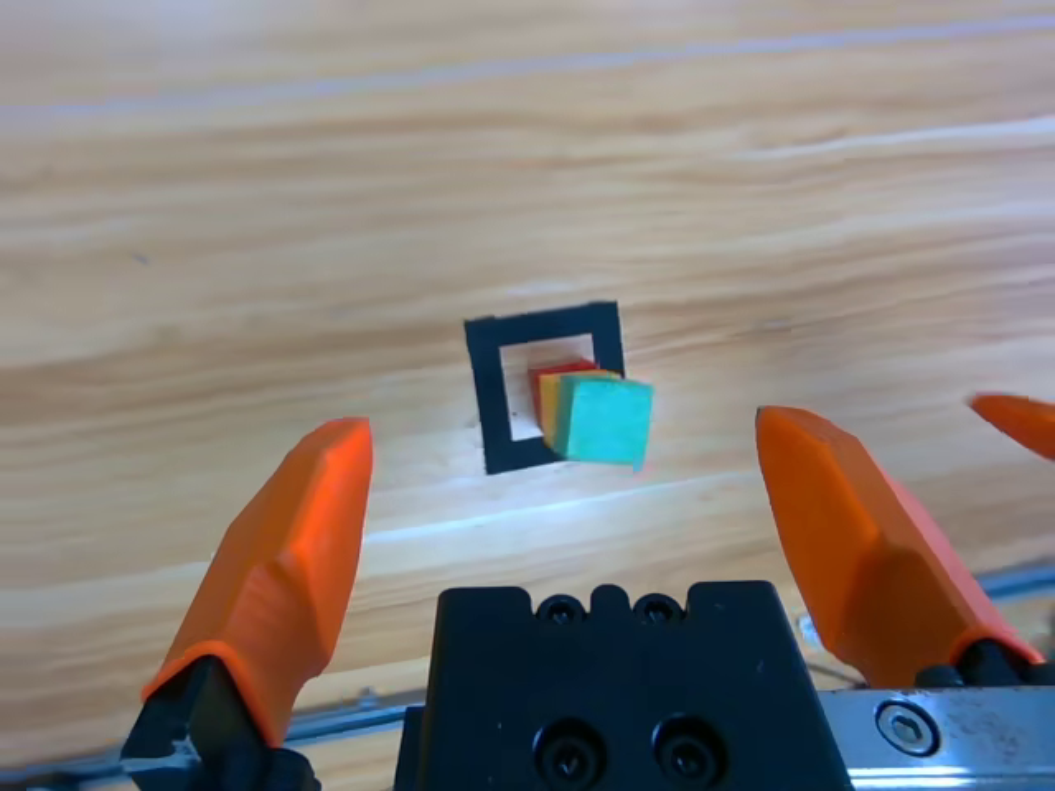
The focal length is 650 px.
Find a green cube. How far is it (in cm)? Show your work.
Pixel: (602, 412)
Opposite edges: (598, 461), (607, 379)
Size in pixels = √((607 − 598)² + (461 − 379)²) = 82 px
Real size ≈ 4.0 cm
Depth = focal length × real size ÷ size in pixels = 650 × 4.0 ÷ 82 = 31.7 cm
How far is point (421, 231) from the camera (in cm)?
40.9
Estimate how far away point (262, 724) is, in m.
0.09
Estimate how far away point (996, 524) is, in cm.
48.6
